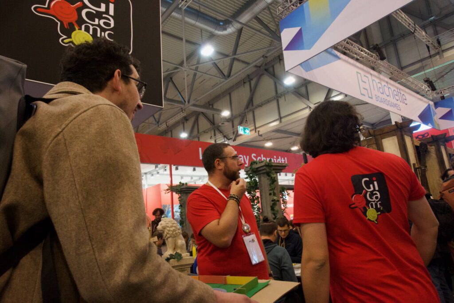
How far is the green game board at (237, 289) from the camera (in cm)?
102.1
